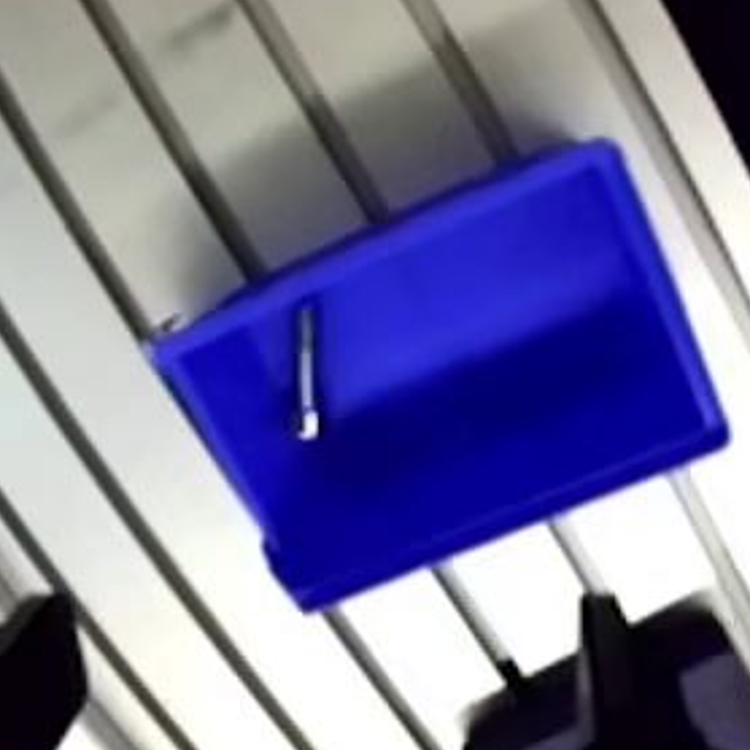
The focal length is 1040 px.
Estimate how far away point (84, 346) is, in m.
0.37
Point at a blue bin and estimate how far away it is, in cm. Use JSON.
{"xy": [513, 389], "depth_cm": 37.9}
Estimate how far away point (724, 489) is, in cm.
40.0
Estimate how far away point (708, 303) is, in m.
0.37
